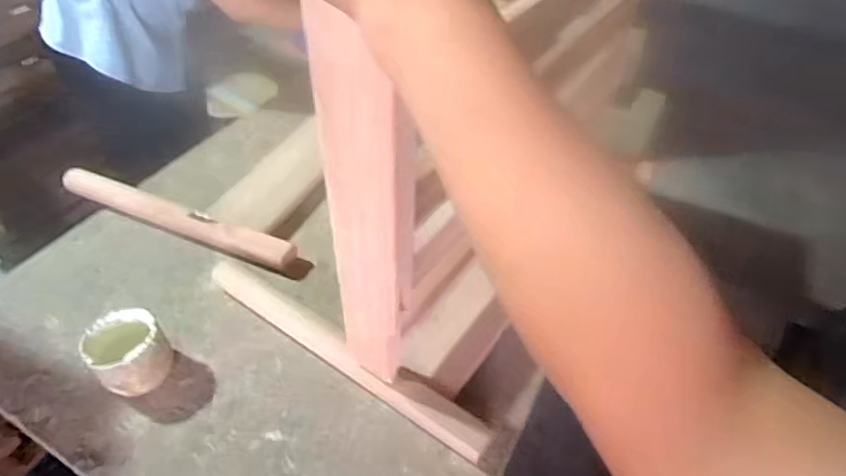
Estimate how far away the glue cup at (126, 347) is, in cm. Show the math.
Edges: (104, 314), (149, 392)
True size ≈ 11.7 cm
Size in the image = √((149 - 104)² + (392 - 314)²) = 90 px
Focal length ≈ 520 px
Depth = focal length · true size / size in the image = 520 · 11.7 / 90 = 67.6 cm
